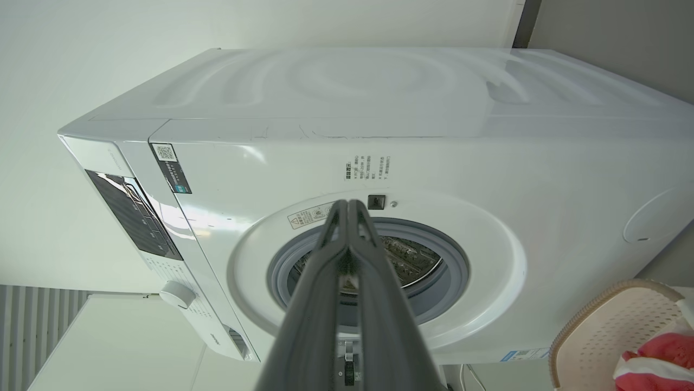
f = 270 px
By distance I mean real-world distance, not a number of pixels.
Operator: How distant is the spot at (103, 335) from the spot at (556, 235)? Tell me briefly.
Robot: It comes to 181.1 cm.
Operator: does the camera sit more than 80 cm from the spot at (108, 255)
Answer yes or no.
Robot: yes
Operator: What is the distance between the camera and the spot at (526, 369)? Tell me briefly.
Robot: Roughly 75.5 cm from the viewpoint.
Operator: From this vantage point, how far off is the spot at (488, 155)? Tell me briefly.
Robot: The camera is 28.3 cm from the spot at (488, 155).
Operator: Need the closer of the spot at (103, 335) and the spot at (268, 91) to the camera. Tell me briefly.
Robot: The spot at (268, 91), by the look of it.
Operator: the depth at the spot at (237, 288)? Tell me briefly.
Robot: The spot at (237, 288) sits about 46.5 cm away.
Operator: What's the distance to the spot at (556, 235) from the camera position? Tell me briefly.
Robot: It's roughly 36.1 cm from the lens.
